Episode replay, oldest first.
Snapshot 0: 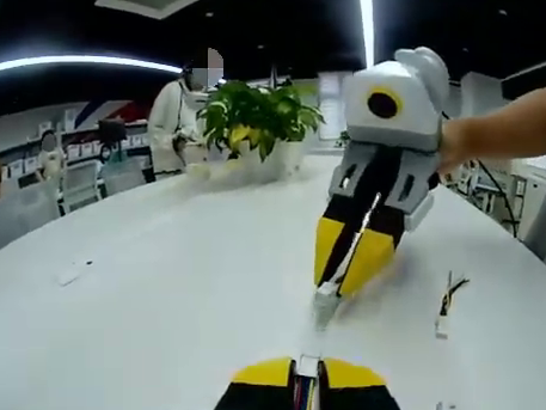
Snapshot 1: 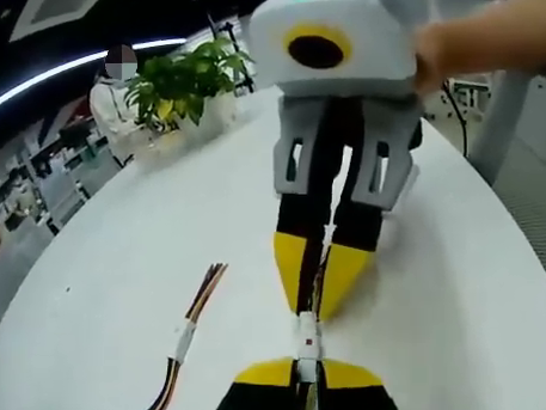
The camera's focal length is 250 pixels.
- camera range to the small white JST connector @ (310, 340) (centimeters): 12.3
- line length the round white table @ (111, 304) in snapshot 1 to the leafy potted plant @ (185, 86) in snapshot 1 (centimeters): 57.1
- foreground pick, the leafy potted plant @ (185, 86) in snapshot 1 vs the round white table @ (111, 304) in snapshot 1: round white table
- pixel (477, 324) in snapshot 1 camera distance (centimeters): 9.8
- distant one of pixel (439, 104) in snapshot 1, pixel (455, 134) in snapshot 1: pixel (439, 104) in snapshot 1
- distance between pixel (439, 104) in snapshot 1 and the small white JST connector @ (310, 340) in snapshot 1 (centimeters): 388.4
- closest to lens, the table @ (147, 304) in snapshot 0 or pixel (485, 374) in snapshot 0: pixel (485, 374) in snapshot 0
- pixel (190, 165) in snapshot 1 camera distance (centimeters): 56.2
